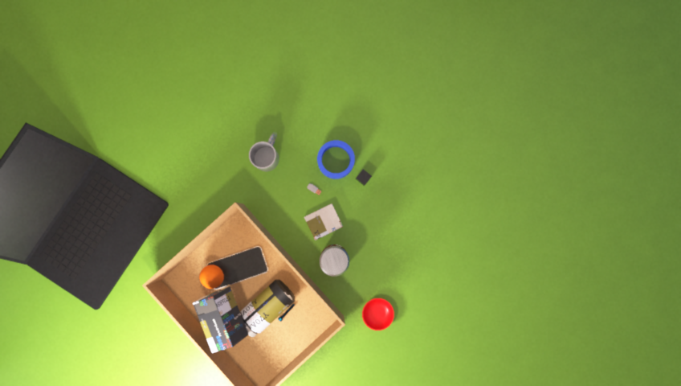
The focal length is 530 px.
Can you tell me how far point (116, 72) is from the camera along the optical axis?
1420 millimetres

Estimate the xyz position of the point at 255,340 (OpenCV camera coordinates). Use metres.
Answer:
(-0.223, 0.388, 1.386)

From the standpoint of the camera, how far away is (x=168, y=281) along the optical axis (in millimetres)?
1390

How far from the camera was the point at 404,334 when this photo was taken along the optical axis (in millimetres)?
1396

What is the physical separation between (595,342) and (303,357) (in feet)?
2.555

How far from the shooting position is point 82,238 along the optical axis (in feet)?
4.535

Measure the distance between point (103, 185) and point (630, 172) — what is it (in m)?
1.416

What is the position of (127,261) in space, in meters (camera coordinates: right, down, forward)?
(-0.560, 0.180, 1.382)

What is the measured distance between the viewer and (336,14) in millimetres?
1439

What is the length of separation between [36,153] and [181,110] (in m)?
0.362

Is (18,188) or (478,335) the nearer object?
(18,188)

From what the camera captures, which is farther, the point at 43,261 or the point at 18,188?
the point at 43,261

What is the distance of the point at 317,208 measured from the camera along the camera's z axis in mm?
1410

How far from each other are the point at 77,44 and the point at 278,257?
2.593ft

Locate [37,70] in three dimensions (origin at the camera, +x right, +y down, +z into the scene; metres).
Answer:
(-0.816, -0.329, 1.417)

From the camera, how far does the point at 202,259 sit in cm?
139.5

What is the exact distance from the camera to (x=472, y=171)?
55.99 inches

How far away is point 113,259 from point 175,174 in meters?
0.273

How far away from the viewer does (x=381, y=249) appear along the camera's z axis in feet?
4.616

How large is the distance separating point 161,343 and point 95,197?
42.2 centimetres
